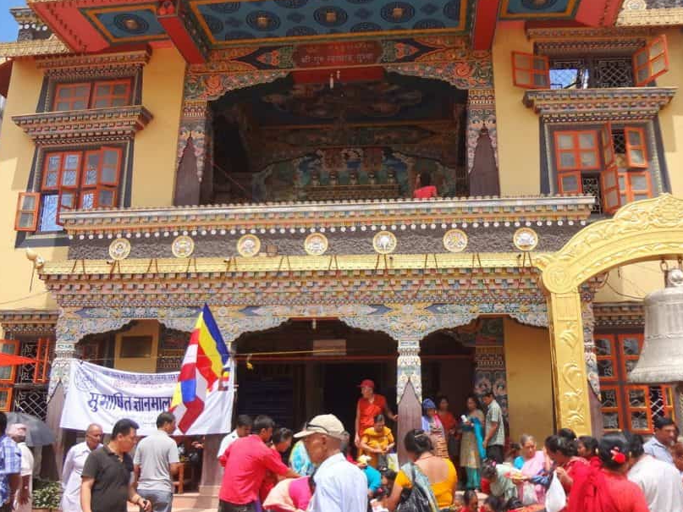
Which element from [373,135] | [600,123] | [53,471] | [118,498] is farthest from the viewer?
[373,135]

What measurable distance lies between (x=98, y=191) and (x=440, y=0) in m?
7.97

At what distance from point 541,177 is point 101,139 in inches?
361

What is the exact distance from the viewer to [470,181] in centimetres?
1289

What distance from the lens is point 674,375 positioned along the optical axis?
22.4ft

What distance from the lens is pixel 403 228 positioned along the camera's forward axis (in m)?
11.4

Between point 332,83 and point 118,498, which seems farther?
point 332,83

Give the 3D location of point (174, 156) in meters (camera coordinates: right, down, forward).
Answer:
(-3.48, -2.09, 13.87)

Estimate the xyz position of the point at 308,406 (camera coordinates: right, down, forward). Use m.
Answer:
(-0.72, 3.32, 14.46)

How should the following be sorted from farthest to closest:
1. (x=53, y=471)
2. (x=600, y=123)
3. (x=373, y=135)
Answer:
(x=373, y=135), (x=600, y=123), (x=53, y=471)

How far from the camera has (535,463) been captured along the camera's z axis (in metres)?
7.57

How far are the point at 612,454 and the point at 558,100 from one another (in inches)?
387

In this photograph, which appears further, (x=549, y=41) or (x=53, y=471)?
(x=549, y=41)

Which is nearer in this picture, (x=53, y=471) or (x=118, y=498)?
(x=118, y=498)

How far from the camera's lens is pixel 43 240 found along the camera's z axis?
1366 cm

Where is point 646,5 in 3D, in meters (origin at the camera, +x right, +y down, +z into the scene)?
(6.39, -5.26, 13.38)

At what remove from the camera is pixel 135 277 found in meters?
11.5

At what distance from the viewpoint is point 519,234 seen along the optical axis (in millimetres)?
11109

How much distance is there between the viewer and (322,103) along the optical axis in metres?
16.4

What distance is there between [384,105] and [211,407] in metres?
9.10

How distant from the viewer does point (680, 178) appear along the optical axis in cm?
1244

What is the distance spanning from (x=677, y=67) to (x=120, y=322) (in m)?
11.9

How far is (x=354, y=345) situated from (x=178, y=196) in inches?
193
